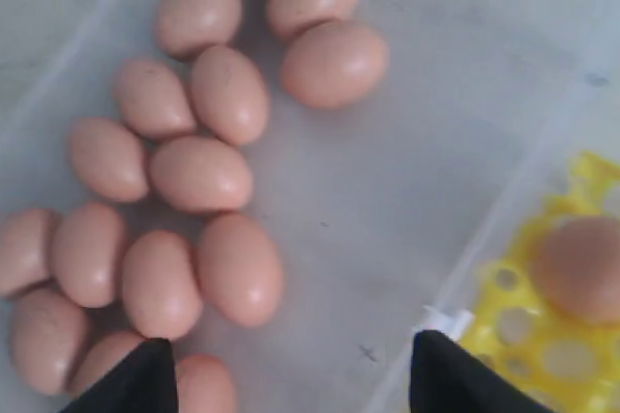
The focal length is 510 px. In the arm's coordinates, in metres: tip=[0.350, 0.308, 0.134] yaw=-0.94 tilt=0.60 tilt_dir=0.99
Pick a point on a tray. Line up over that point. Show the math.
Tray: pixel (520, 360)
Where the gripper would land: (350, 352)
Error right in the image ≈ 0.074 m
Error up in the image ≈ 0.000 m
Image right, in the arm's axes = (cos(yaw), sin(yaw)) = (cos(-0.94), sin(-0.94)) = (0.590, -0.808)
Image up, in the arm's axes = (-sin(yaw), cos(yaw)) = (0.808, 0.590)
Move = error right × image right + error up × image up = 0.074 × (0.590, -0.808) + 0.000 × (0.808, 0.590) = (0.044, -0.060) m
Goal = tip + move = (0.350, 0.308) + (0.044, -0.060) = (0.394, 0.248) m
Length of the move = √(0.044² + (-0.060)²) = 0.074 m
Lined up already (within 0.02 m)? 0.074 ≥ 0.02, so no
